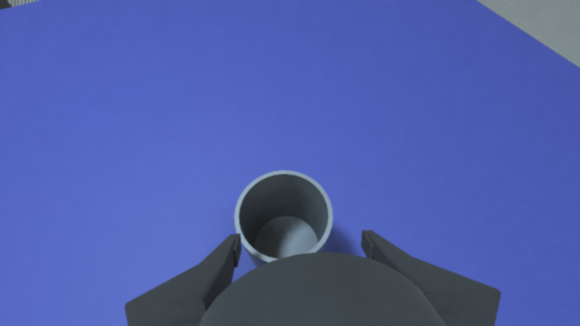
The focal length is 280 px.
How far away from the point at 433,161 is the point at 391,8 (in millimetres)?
299

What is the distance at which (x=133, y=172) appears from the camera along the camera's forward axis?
311 mm

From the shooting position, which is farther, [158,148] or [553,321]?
[158,148]

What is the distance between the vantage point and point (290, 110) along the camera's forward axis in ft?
1.164

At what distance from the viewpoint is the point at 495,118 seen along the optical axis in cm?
34.5

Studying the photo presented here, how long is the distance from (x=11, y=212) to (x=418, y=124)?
0.455 m

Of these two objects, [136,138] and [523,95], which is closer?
[136,138]

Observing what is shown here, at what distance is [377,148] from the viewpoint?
0.324 meters

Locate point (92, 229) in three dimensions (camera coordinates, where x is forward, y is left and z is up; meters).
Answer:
(0.278, 0.195, -0.066)

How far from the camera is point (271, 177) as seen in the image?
0.677 feet

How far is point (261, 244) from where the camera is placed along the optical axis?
0.867ft

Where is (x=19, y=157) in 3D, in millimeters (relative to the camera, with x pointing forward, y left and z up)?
(323, 311, 7)

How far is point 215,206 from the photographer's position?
28.9 centimetres

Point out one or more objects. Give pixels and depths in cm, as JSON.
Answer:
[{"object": "mug", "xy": [283, 216], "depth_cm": 27.8}]

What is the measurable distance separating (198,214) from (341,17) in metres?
0.379

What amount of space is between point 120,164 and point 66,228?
8.0 cm

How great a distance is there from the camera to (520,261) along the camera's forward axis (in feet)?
0.846

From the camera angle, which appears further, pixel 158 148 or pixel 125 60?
pixel 125 60
